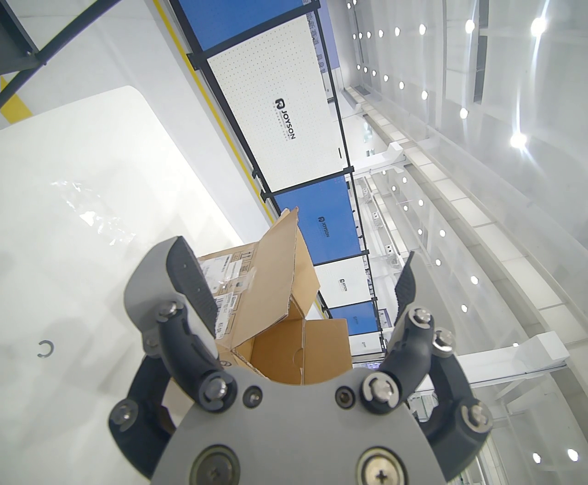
Operator: depth from camera for the spot at pixel (532,321)
[meters] Number only.
Robot: 4.10
Operator: What's the distance from my viewpoint to the spot at pixel (326,234) in meters? Number only.
Robot: 3.20
Operator: depth from camera for the spot at pixel (257,4)
[meters] Number only.
Robot: 1.66
Operator: For this image, is the camera closer to the spot at pixel (355,326) or not, when compared with the spot at pixel (317,38)?
Robot: No
Operator: The spot at pixel (374,346) — depth in meters? Number only.
Robot: 5.30
Operator: how far away is the spot at pixel (522,413) from the camera in this shot
[meters] Number only.
Robot: 4.37
Operator: In three-dimensional space, how far apart are the spot at pixel (532,321) and the spot at pixel (257,4) in meters? Number only.
Robot: 6.67
